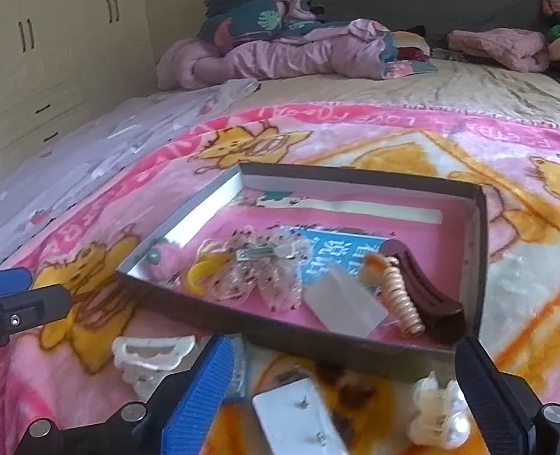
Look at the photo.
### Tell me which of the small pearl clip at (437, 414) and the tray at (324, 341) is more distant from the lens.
The tray

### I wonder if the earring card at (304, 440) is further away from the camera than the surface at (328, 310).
Nope

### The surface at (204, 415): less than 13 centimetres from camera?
Yep

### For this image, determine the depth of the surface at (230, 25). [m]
About 1.353 metres

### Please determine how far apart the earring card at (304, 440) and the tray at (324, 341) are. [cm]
About 6.4 centimetres

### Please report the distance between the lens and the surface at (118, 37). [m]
About 2.277 metres

